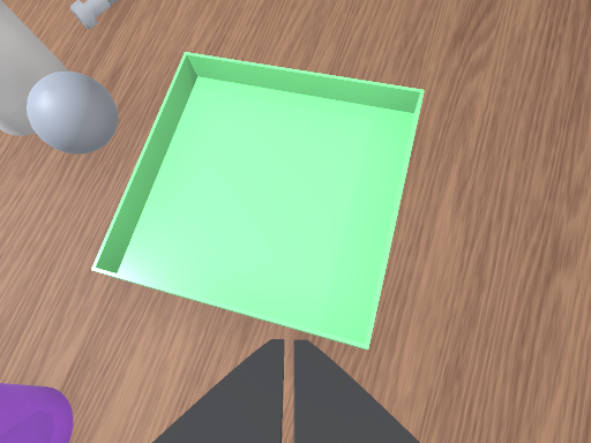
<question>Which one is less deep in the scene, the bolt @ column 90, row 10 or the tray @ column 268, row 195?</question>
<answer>The tray</answer>
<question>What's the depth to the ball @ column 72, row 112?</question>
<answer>303 mm</answer>
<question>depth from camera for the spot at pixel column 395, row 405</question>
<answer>267 mm</answer>
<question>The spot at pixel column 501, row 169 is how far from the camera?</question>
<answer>311 mm</answer>
